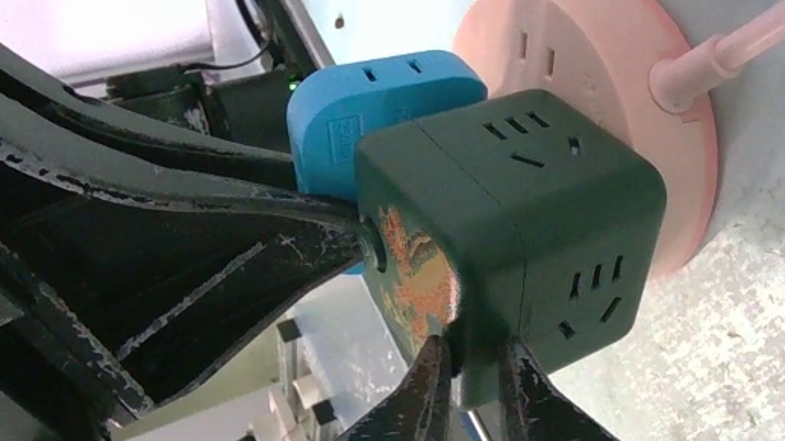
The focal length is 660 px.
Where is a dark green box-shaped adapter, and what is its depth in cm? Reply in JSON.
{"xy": [514, 203], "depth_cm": 13.7}
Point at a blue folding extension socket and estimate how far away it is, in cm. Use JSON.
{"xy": [370, 94], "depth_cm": 16.7}
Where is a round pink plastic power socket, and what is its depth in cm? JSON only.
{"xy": [567, 34], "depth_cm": 16.6}
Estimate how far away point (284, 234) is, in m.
0.17
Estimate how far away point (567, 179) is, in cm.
14.4
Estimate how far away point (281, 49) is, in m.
0.47
